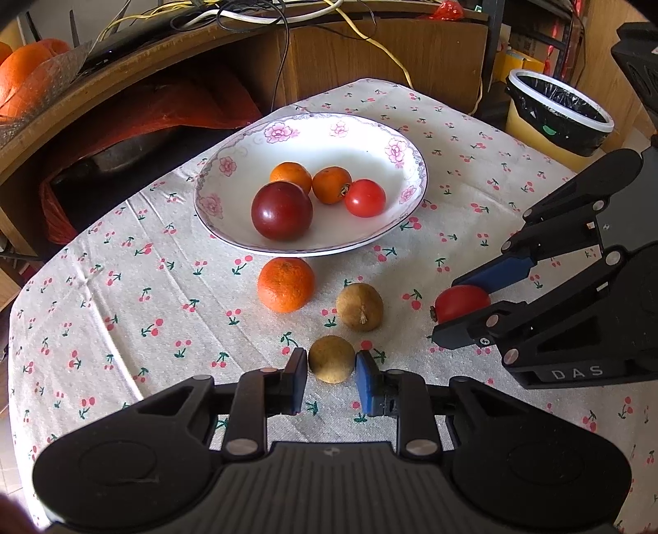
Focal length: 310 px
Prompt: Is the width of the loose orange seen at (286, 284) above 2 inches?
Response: nope

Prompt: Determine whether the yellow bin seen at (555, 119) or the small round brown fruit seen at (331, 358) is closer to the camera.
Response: The small round brown fruit sits closer.

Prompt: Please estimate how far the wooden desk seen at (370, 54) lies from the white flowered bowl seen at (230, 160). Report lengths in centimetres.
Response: Just about 27.8 centimetres.

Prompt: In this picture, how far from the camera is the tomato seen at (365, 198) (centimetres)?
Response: 20.3 centimetres from the camera.

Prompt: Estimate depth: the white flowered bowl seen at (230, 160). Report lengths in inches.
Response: Its depth is about 9.7 inches.

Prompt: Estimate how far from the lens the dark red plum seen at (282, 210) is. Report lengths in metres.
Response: The dark red plum seen at (282, 210) sits about 0.186 metres away.

